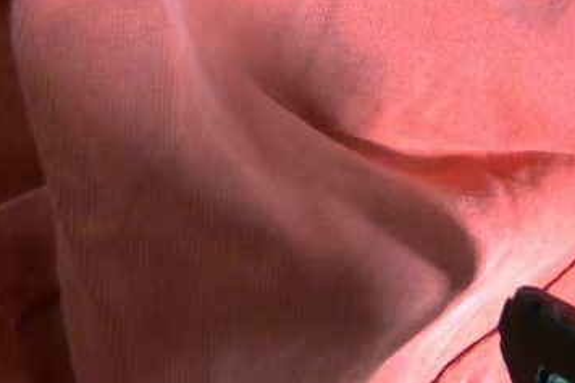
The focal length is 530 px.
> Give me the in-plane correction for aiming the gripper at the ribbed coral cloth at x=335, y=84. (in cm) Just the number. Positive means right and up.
[+1.6, +3.4]
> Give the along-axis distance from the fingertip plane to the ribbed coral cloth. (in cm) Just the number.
2.9
